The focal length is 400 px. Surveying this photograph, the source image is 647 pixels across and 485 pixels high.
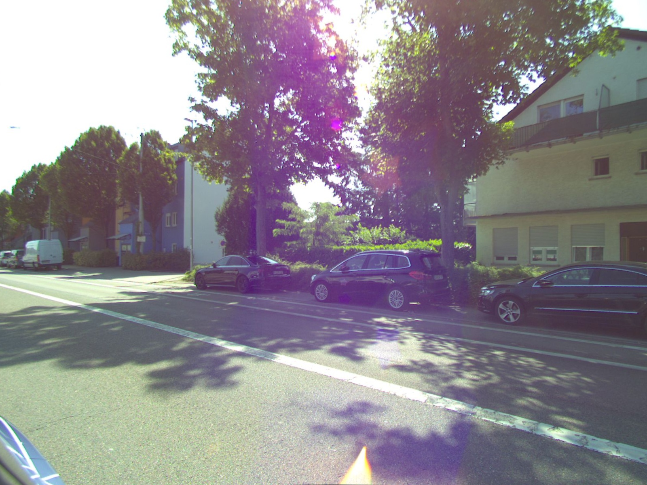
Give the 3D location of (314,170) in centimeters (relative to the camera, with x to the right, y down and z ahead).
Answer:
(-40, -352, 2024)

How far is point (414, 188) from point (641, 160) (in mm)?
19279

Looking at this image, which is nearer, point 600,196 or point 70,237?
point 600,196

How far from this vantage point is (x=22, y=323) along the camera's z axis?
8.38m

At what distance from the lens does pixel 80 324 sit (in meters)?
8.16

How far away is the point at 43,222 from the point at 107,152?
75.8 ft

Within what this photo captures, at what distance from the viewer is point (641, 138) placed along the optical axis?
1505 centimetres

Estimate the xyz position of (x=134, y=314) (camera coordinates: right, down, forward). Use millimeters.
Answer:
(-4375, 1616, 9524)

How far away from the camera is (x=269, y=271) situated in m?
15.1

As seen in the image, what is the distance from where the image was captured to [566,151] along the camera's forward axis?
56.3 feet

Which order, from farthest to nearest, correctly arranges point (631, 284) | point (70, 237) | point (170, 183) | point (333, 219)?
point (70, 237), point (170, 183), point (333, 219), point (631, 284)

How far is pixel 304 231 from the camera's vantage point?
2205cm

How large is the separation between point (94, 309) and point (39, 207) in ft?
174

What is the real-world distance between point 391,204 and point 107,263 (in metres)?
26.5

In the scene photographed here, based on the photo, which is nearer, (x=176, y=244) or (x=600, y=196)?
(x=600, y=196)

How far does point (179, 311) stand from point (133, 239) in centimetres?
2941

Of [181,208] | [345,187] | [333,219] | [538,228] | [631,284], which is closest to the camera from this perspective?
[631,284]

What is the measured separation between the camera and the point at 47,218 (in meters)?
54.0

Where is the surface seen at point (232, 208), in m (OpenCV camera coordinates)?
(-5.70, -2.11, 25.67)

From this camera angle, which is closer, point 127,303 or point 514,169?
point 127,303

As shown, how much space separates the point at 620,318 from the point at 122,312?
1053cm

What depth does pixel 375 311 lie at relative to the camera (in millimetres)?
11095

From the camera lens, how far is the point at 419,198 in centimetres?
3385
